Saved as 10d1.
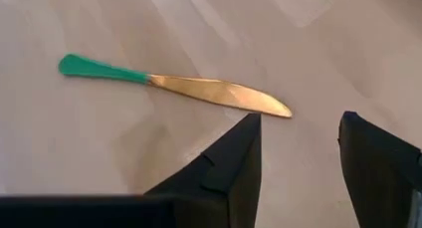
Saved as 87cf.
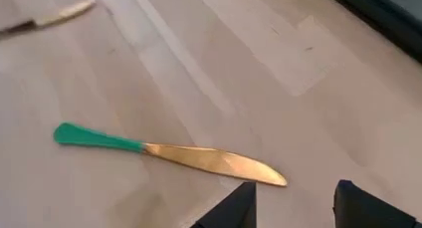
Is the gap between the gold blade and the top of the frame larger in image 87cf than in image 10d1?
Yes.
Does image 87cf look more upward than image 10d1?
Yes.
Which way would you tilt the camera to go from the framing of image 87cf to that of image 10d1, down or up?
Down.
